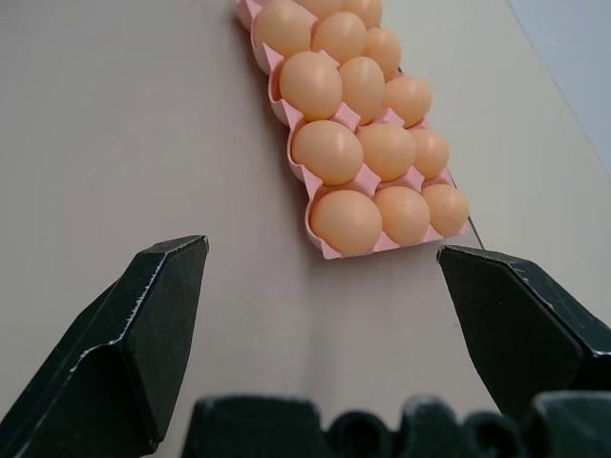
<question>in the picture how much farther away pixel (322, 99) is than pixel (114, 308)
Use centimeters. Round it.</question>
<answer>17 cm</answer>
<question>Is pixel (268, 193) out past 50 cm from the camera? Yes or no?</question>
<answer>no</answer>
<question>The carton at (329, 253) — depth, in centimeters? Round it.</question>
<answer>21 cm</answer>
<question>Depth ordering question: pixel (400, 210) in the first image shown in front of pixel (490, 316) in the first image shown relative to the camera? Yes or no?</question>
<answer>no</answer>
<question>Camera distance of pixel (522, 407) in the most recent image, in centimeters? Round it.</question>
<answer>7 cm</answer>
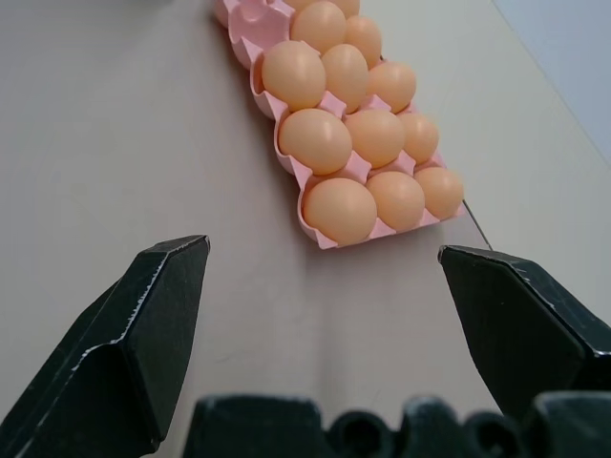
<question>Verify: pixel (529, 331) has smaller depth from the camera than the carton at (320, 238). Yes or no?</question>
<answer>yes</answer>
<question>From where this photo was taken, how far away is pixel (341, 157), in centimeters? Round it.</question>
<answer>22 cm</answer>
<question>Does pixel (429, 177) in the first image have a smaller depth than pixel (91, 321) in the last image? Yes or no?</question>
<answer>no</answer>
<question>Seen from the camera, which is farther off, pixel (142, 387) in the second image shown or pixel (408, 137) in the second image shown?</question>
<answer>pixel (408, 137) in the second image shown</answer>
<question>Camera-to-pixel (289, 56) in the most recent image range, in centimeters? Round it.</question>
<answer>22 cm</answer>
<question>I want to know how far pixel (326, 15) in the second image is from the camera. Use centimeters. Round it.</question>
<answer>26 cm</answer>
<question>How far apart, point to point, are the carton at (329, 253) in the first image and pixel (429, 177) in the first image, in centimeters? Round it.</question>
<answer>11 cm</answer>
